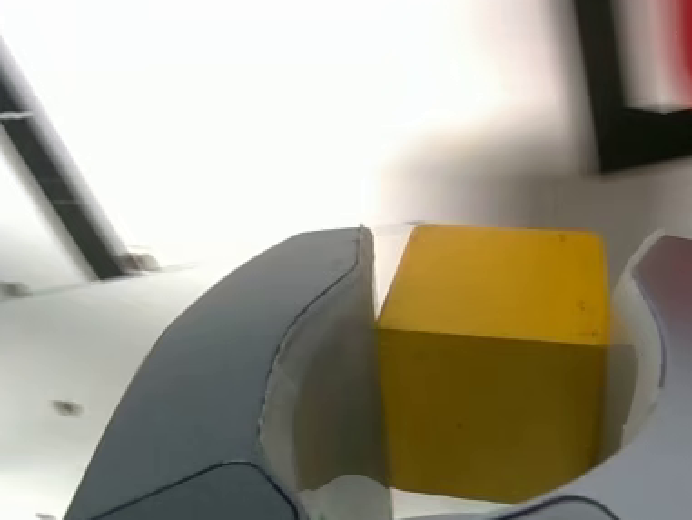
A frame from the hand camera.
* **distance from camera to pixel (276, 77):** 218 millimetres
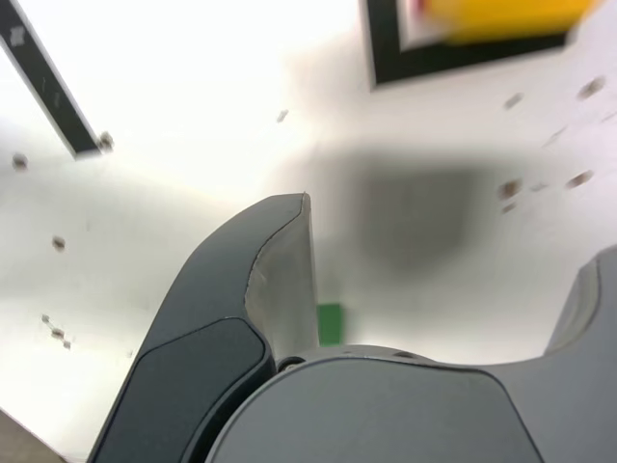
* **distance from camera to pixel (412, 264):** 273 millimetres
